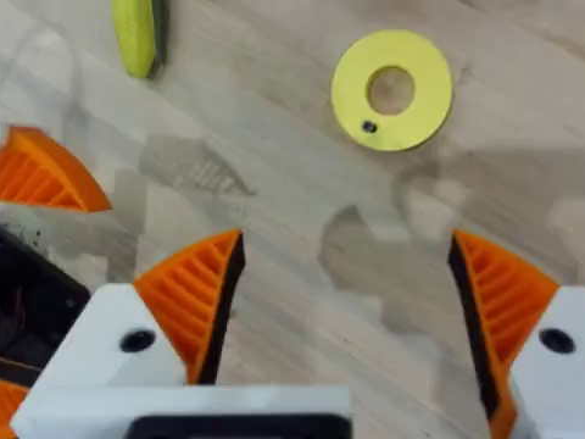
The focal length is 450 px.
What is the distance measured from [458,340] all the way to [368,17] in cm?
26.0

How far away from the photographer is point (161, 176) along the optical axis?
0.41m

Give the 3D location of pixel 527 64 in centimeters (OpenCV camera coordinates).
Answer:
(16.7, -11.1, 30.3)

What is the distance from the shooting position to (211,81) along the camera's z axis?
1.250 feet

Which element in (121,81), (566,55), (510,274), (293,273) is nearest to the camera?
(510,274)

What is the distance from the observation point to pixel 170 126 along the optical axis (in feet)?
1.30

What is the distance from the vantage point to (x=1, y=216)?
0.47m

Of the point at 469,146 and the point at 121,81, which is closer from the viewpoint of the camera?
the point at 469,146

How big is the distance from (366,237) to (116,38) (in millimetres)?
261

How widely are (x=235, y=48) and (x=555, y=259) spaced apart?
299mm

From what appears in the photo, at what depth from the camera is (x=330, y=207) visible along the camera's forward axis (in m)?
0.36

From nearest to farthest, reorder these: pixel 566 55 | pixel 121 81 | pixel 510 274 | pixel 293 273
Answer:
pixel 510 274 < pixel 566 55 < pixel 293 273 < pixel 121 81

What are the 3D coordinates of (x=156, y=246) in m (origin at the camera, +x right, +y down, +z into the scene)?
(-0.122, 0.025, 0.416)

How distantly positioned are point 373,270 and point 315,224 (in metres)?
0.06

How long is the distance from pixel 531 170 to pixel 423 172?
3.05 inches

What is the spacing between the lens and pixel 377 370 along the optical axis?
362 millimetres

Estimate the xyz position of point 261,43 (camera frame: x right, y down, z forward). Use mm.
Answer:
(-25, -143, 363)

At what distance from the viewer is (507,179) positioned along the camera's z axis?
0.32 m

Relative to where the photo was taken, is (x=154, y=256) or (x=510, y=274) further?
(x=154, y=256)

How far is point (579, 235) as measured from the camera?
303mm

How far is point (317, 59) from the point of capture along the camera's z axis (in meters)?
0.35

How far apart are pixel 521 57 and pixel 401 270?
17.9 centimetres

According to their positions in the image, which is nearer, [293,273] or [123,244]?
[293,273]
